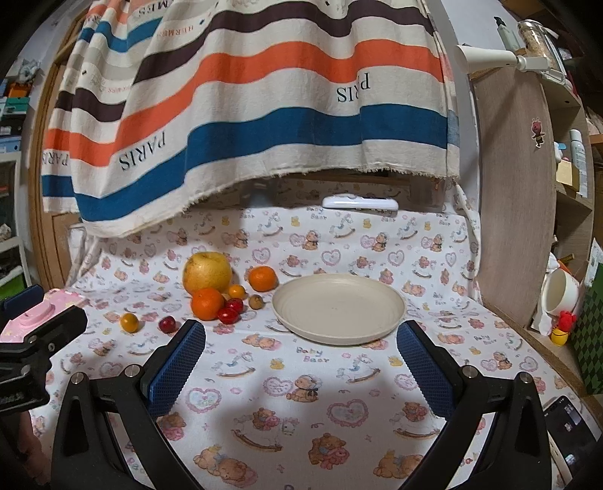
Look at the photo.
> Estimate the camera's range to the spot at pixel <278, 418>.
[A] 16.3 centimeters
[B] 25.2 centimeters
A
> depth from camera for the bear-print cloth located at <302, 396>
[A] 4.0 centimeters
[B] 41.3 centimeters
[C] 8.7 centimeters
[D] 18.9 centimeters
D
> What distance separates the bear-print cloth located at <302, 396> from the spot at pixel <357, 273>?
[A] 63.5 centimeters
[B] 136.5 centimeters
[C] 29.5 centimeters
C
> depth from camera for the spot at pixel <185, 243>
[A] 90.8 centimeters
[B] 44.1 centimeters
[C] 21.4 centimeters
B
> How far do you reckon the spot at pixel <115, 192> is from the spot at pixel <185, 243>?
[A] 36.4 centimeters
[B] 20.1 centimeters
B
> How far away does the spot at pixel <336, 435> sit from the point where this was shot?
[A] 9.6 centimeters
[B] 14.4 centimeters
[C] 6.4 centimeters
B
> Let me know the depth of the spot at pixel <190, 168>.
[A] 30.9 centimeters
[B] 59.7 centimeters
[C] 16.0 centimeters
A
